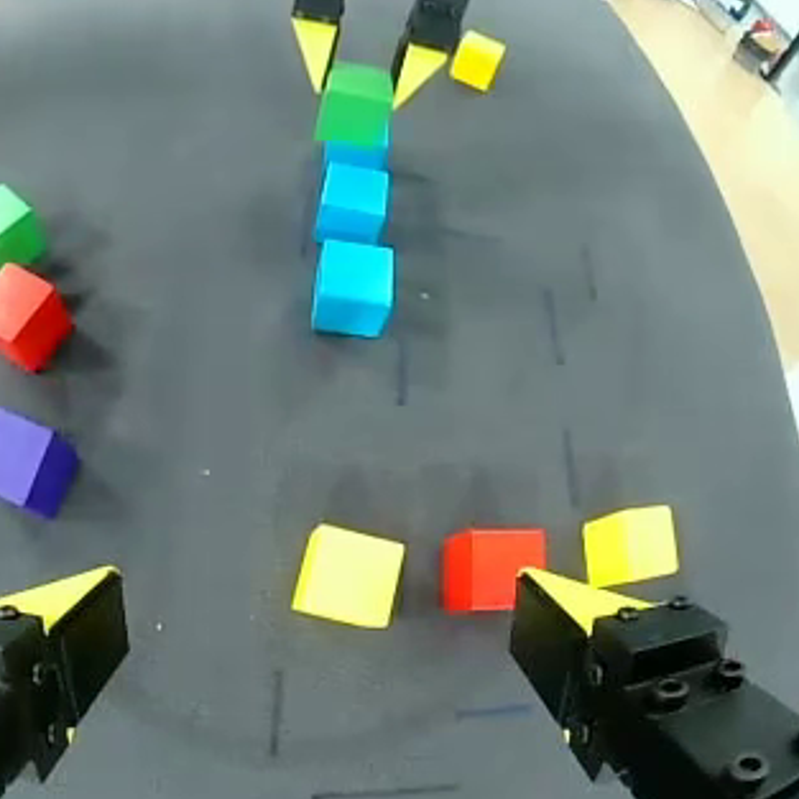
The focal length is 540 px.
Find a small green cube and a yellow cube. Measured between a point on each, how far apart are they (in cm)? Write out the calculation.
Small green cube: pixel (1, 225), depth ≈ 20.2 cm
Yellow cube: pixel (353, 570), depth ≈ 17.3 cm
Gap across the image ≈ 20.6 cm
Depth gap = 20.2 − 17.3 = 2.9 cm
Total distance = √(gap across the image² + depth gap²) = √(20.6² + 2.9²) = 20.8 cm
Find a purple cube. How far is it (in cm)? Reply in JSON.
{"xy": [24, 463], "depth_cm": 16.6}
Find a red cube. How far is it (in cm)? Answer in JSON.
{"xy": [19, 310], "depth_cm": 18.8}
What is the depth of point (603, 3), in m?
0.502
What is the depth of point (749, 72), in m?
2.610
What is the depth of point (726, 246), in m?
0.332
